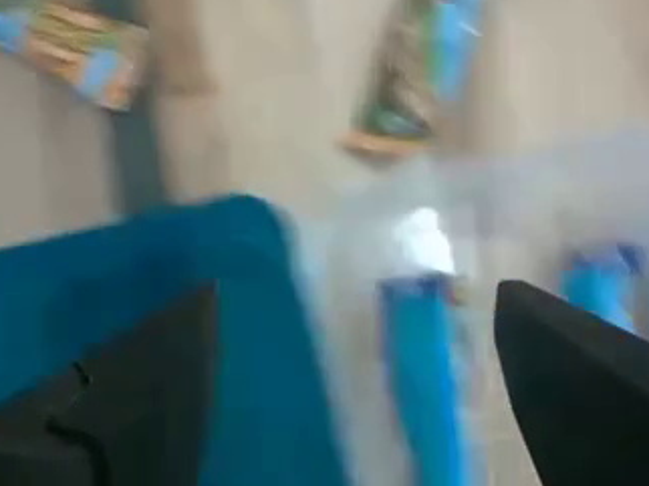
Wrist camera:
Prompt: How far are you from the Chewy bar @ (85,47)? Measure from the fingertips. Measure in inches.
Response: 8.9

